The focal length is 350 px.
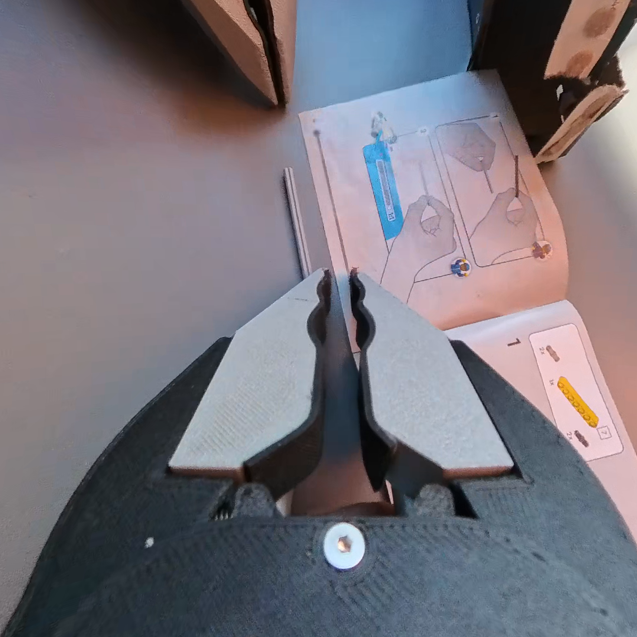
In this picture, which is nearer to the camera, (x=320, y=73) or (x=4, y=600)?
(x=4, y=600)

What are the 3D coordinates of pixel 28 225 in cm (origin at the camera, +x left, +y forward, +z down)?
(12.3, 15.7, -4.0)

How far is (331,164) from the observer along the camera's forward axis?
16.5cm

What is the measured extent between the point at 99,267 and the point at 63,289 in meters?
0.02

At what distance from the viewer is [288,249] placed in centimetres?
15.6

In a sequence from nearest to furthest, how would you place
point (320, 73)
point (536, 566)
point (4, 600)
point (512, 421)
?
point (536, 566)
point (512, 421)
point (4, 600)
point (320, 73)

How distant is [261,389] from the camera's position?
0.08 metres

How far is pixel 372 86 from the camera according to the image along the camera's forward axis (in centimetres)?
17.5

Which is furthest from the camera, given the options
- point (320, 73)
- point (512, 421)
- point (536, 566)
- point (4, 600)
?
point (320, 73)

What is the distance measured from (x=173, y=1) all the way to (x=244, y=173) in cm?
10.9

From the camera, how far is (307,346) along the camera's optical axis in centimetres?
9.4

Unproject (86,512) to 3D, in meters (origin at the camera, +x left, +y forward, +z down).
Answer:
(0.037, 0.061, 0.031)

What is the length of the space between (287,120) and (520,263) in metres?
0.13

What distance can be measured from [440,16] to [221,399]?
0.23 metres

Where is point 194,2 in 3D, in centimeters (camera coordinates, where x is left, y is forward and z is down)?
(4.8, 13.6, -12.4)

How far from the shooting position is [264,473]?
0.07 meters

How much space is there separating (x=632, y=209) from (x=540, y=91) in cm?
7.6

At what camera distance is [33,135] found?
0.17 metres

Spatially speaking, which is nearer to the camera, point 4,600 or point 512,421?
point 512,421

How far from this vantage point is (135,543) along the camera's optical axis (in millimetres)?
57

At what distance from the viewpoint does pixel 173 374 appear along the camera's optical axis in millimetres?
145

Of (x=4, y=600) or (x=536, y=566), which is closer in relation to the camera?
(x=536, y=566)

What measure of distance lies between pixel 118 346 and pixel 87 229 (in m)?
0.05
